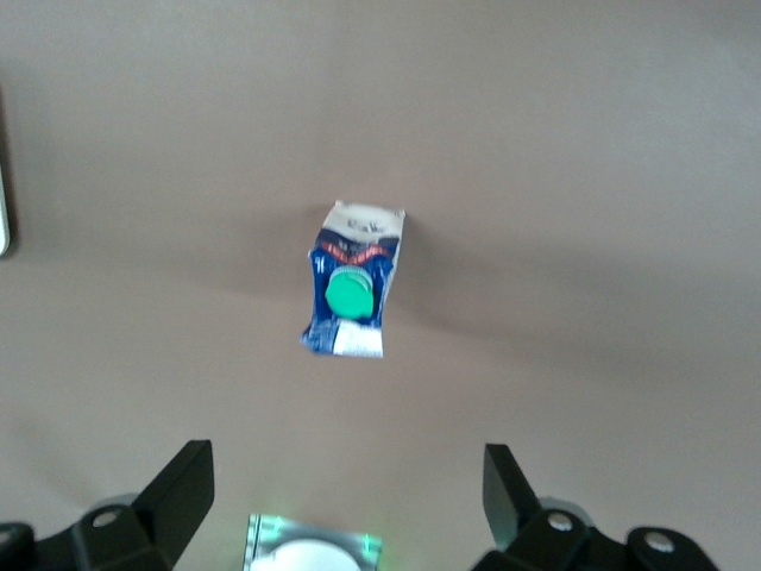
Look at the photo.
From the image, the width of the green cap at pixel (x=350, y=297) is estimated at 3 cm.
